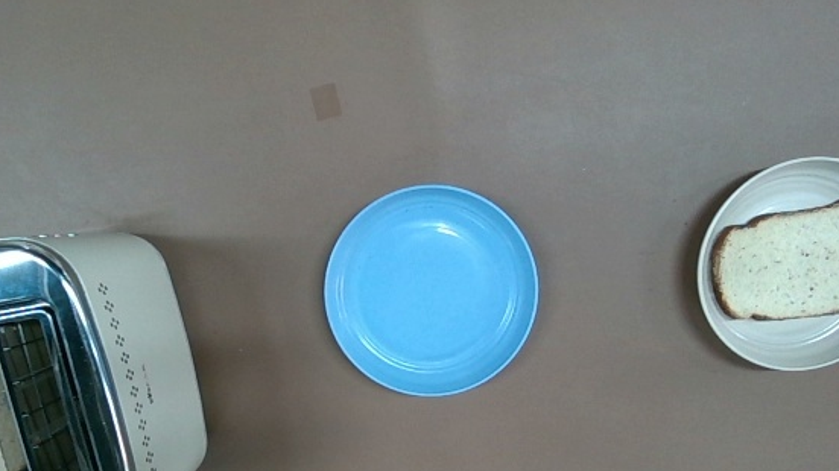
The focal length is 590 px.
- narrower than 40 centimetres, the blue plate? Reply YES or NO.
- YES
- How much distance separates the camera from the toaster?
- Approximately 39.8 centimetres
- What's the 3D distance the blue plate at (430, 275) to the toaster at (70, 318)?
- Approximately 31.1 centimetres
